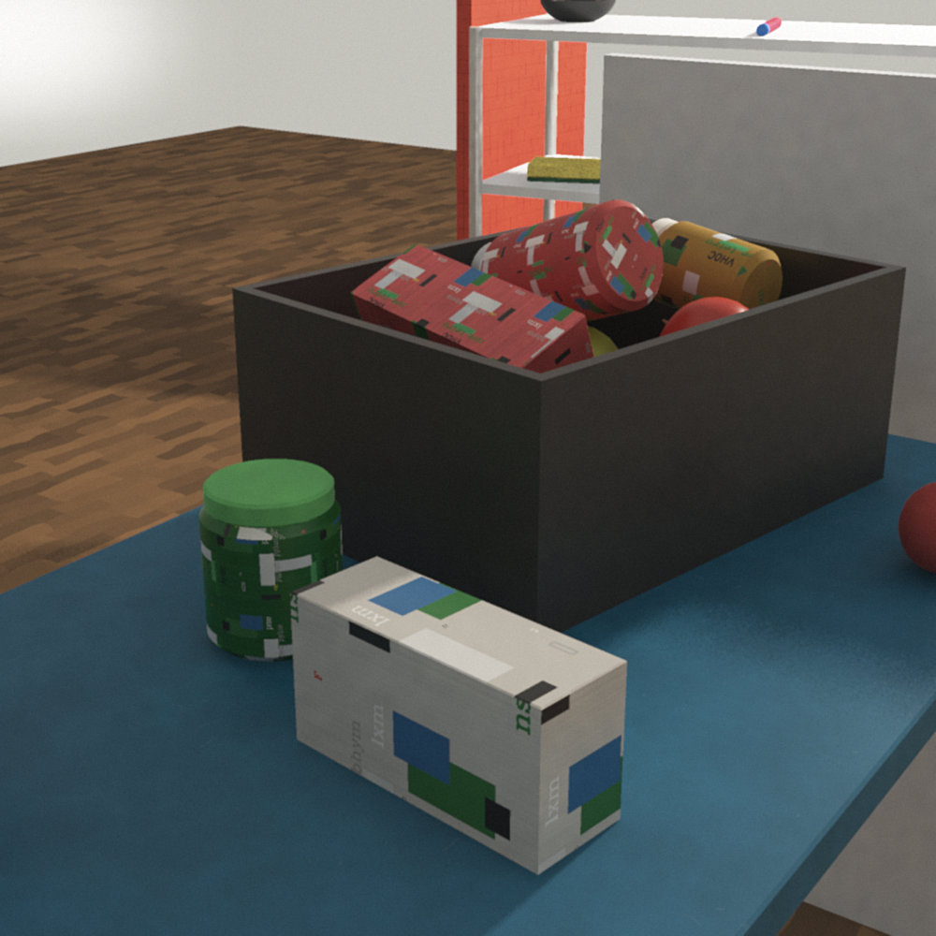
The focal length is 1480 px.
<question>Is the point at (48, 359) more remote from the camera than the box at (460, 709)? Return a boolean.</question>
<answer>true</answer>
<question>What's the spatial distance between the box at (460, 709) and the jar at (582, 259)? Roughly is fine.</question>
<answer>It comes to 45cm.</answer>
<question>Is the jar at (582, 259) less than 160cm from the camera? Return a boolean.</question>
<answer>true</answer>
